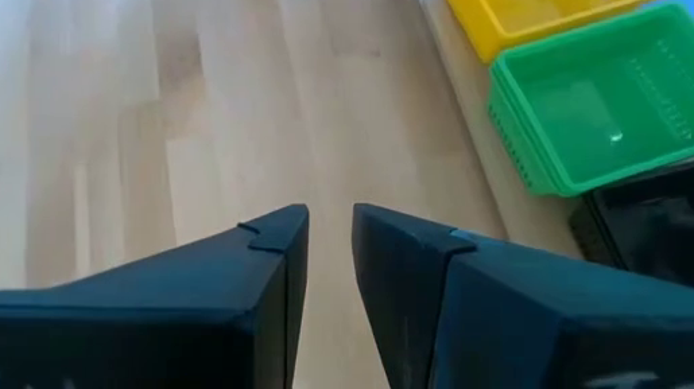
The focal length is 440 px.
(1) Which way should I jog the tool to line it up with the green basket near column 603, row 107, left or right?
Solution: Right
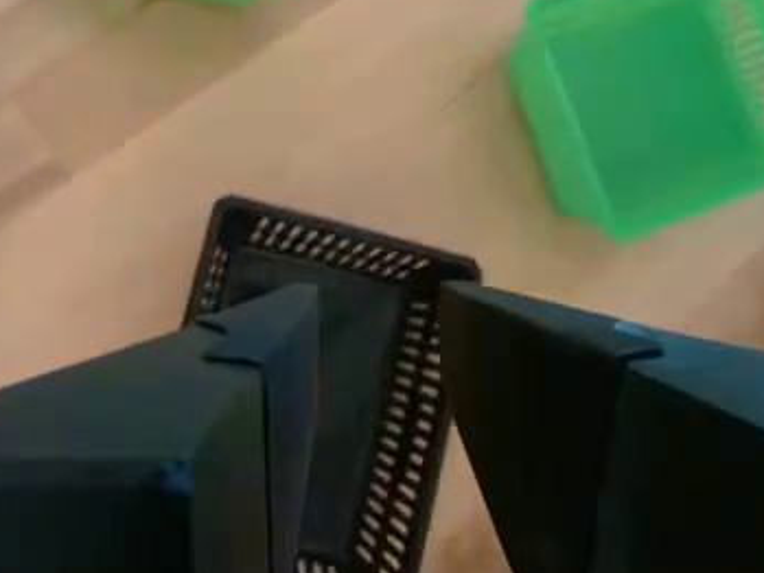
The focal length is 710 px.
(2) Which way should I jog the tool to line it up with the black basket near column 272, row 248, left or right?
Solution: Left
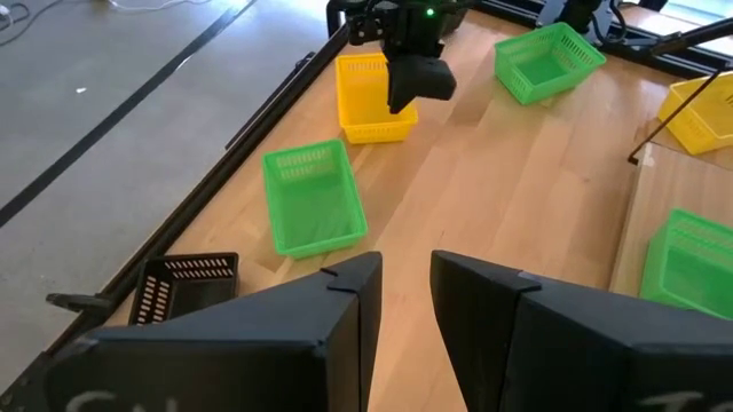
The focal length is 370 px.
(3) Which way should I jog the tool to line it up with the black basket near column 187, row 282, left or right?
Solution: Left
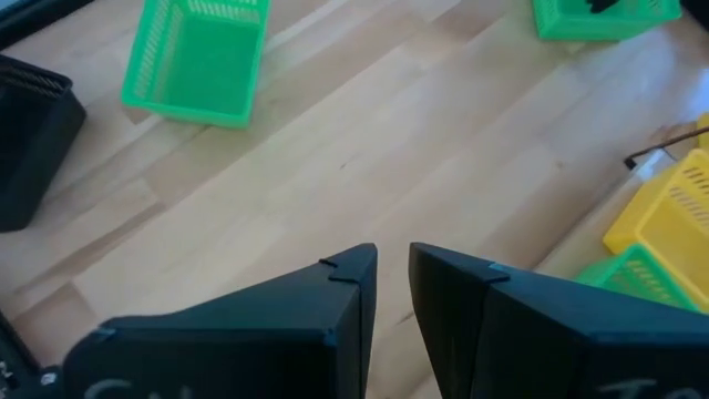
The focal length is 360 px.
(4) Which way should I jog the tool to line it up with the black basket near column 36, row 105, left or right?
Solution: Left
